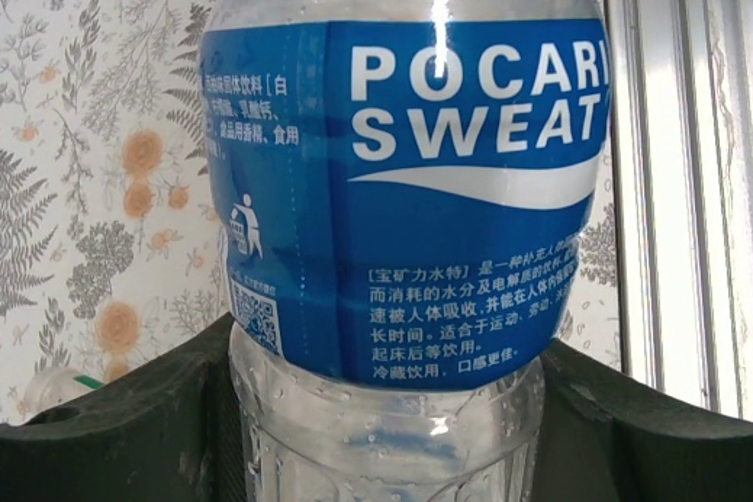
* **claw tip to the blue Pocari Sweat label seen at (x=405, y=195) distance:** 8.7 centimeters
* **claw tip to the aluminium rail seen at (x=710, y=151) distance:** 30.9 centimeters
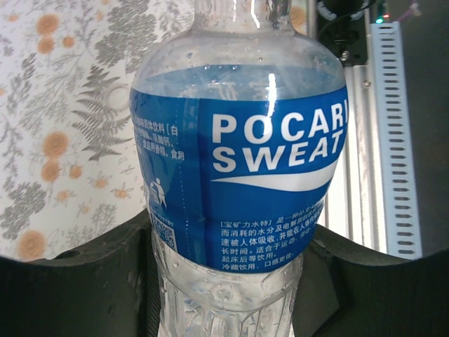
* **claw tip to the blue-labelled bottle seen at (x=238, y=155) distance:** 9.5 centimeters
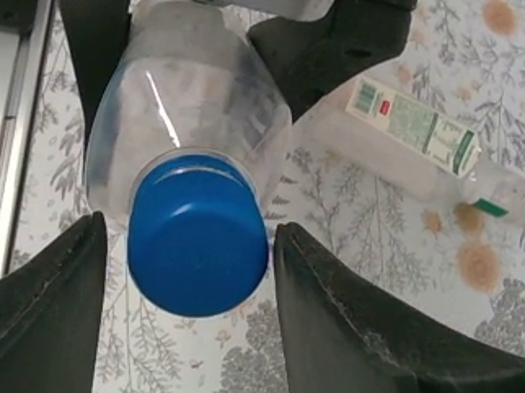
* **claw tip to the blue cap seen at (x=194, y=234) distance:** 1.7 centimeters
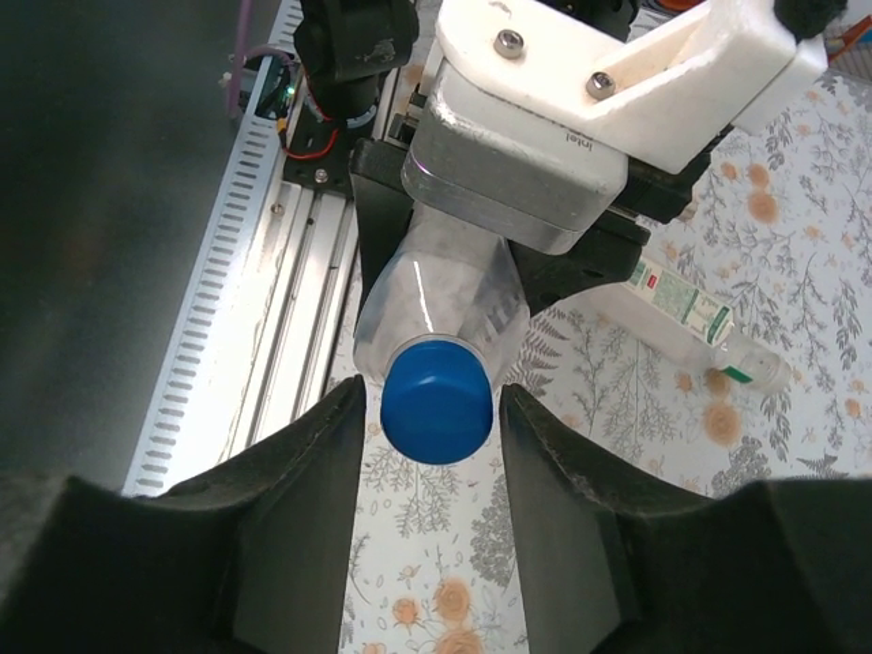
* **claw tip to the slimmer bottle seen at (x=688, y=316) distance:** 40.0 centimeters
